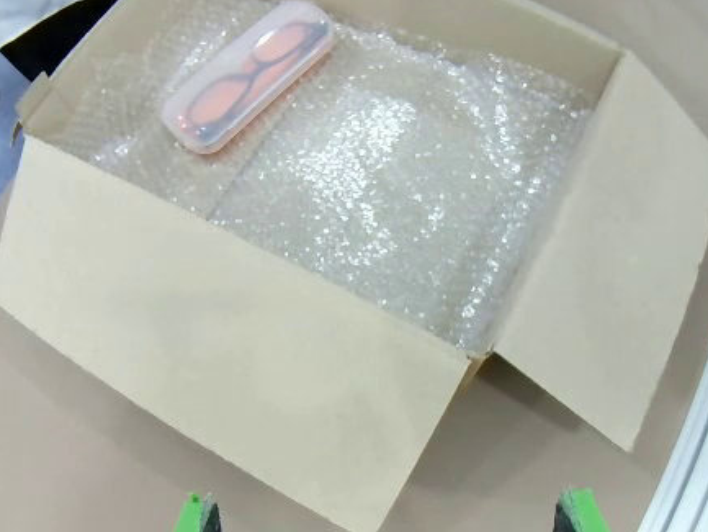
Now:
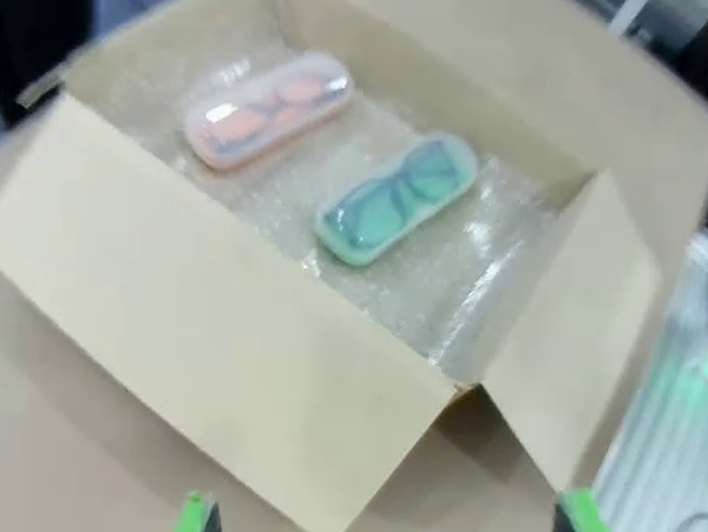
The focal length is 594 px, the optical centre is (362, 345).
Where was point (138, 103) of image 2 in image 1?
[111, 114]
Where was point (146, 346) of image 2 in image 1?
[152, 368]
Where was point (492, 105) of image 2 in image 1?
[485, 3]
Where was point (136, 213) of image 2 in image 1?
[111, 239]
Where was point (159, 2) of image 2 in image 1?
out of view
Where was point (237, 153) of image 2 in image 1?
[222, 133]
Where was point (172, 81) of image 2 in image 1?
[141, 78]
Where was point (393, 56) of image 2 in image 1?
out of view
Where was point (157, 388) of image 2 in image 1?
[172, 408]
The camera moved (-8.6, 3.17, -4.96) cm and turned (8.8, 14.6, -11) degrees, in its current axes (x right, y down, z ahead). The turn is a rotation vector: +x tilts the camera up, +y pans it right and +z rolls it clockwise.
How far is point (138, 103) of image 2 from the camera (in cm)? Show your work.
Same point in image 1: (111, 114)
Lens distortion: too large to triangulate
Estimated depth ≈ 44.0 cm
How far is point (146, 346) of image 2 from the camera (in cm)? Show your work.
Same point in image 1: (152, 368)
Lens distortion: too large to triangulate
Estimated depth ≈ 35.8 cm
